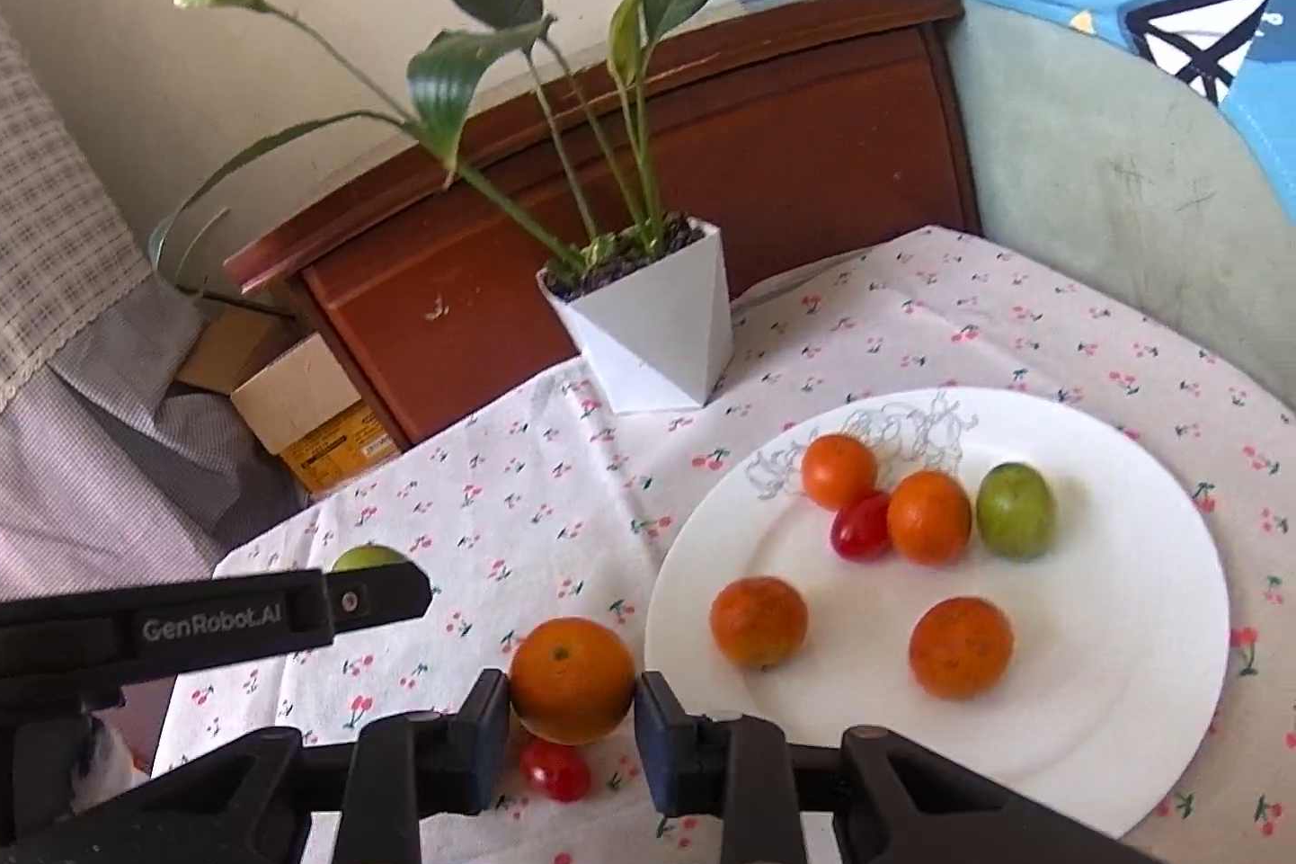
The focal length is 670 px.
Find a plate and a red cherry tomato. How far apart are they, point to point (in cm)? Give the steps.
Plate: pixel (1117, 734), depth ≈ 13.2 cm
Red cherry tomato: pixel (861, 524), depth ≈ 21.6 cm
Offset in the image plane ≈ 7.7 cm
Depth offset = 21.6 − 13.2 = 8.4 cm
Straight-line distance = √(offset in the image plane² + depth offset²) = √(7.7² + 8.4²) = 11.4 cm
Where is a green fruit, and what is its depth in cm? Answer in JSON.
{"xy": [1015, 510], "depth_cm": 17.9}
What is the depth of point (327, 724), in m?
0.28
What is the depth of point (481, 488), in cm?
37.9
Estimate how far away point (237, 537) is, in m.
0.56
